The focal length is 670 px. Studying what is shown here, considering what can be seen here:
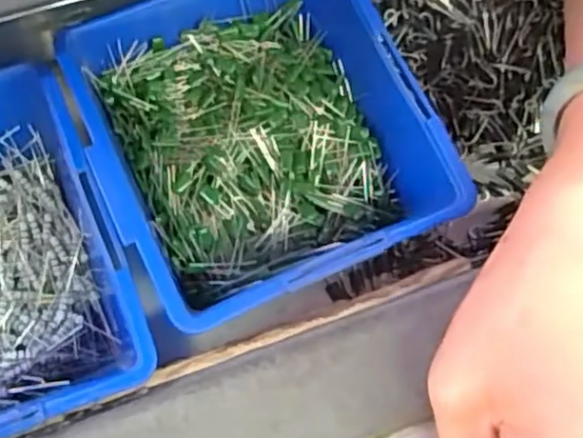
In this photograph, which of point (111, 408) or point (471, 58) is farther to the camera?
point (471, 58)

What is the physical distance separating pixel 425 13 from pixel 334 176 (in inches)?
3.92

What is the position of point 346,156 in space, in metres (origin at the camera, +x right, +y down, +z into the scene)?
(0.022, -0.026, 0.279)

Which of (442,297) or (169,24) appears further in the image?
(169,24)

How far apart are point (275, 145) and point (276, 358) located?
0.304 ft

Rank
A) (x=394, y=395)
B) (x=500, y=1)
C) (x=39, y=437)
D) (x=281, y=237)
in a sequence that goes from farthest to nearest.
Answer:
(x=500, y=1)
(x=281, y=237)
(x=394, y=395)
(x=39, y=437)

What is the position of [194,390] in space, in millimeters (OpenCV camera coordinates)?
(-32, 57, 220)

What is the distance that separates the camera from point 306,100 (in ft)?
0.934

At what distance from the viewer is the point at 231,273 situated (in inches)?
10.34

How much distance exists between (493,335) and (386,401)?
0.048 metres

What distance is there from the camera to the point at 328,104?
28.1cm

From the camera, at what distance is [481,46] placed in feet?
1.050

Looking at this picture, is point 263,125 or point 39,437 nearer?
point 39,437

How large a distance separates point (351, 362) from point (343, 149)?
0.295 ft

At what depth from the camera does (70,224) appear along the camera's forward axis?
266 millimetres

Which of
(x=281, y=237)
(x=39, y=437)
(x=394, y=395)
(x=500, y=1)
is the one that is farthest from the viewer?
(x=500, y=1)

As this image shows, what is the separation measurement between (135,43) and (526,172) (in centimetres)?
18.6

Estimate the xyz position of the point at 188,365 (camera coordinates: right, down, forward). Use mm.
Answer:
(-35, 50, 229)

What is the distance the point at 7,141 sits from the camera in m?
0.263

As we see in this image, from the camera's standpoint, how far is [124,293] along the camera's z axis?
22.0cm

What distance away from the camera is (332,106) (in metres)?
0.281

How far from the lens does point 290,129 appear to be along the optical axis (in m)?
0.282

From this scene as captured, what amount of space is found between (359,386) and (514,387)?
5.5 centimetres
